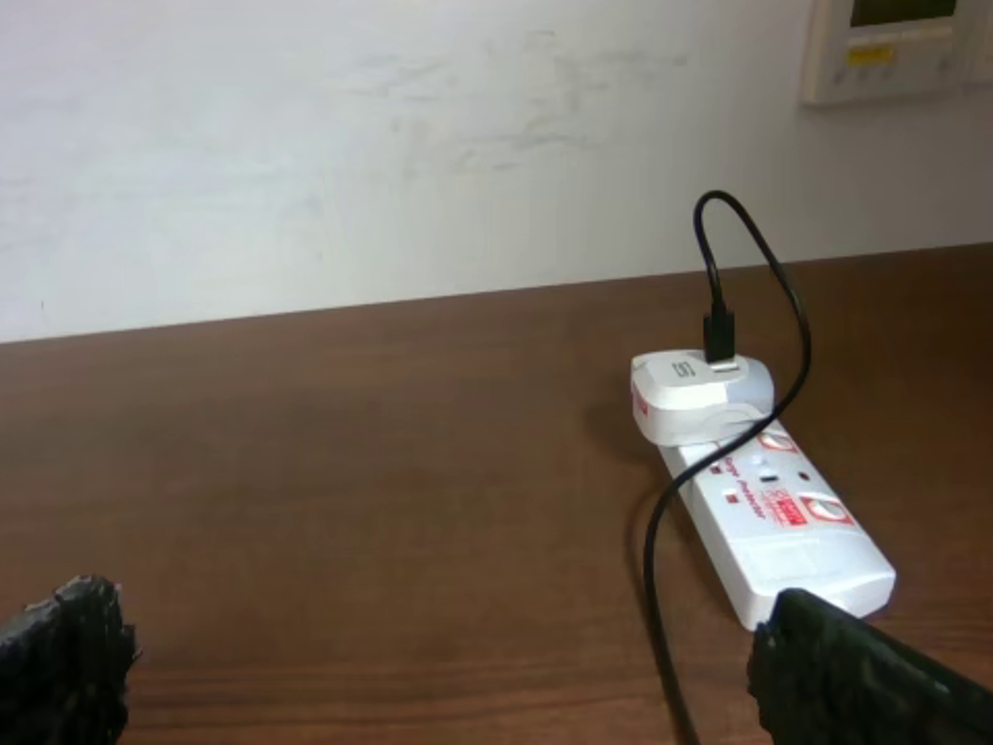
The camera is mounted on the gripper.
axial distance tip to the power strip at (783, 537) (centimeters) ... 16.5
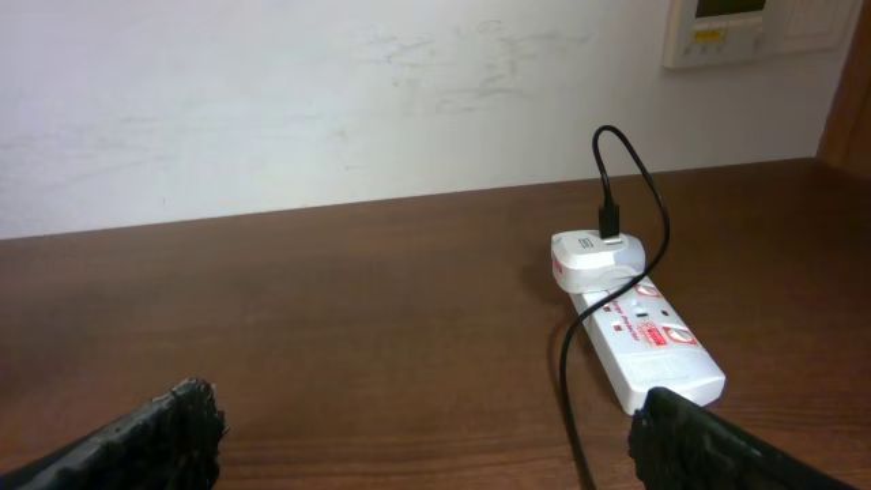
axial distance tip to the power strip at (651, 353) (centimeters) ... 16.5
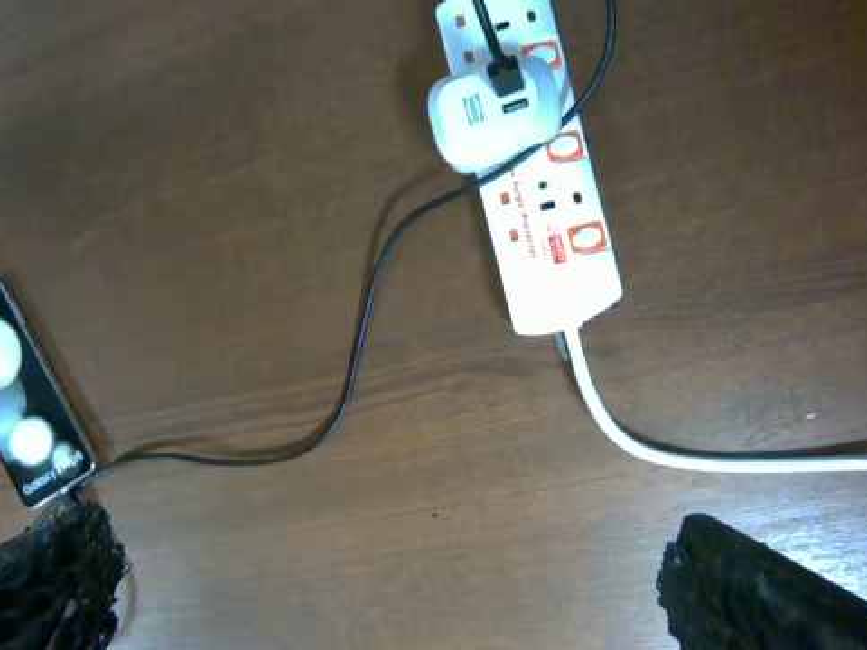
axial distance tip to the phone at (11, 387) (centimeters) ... 30.3
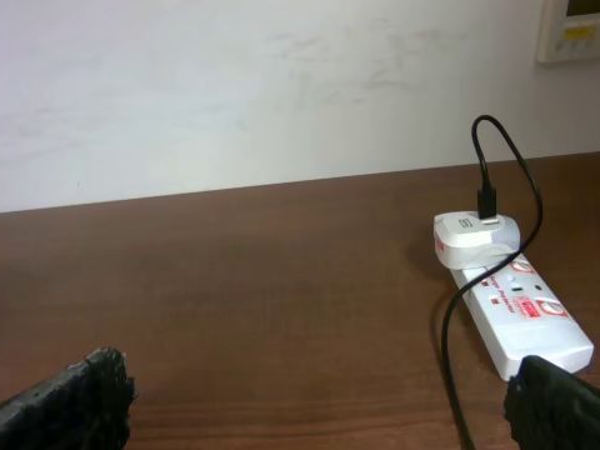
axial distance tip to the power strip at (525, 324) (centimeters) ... 16.5
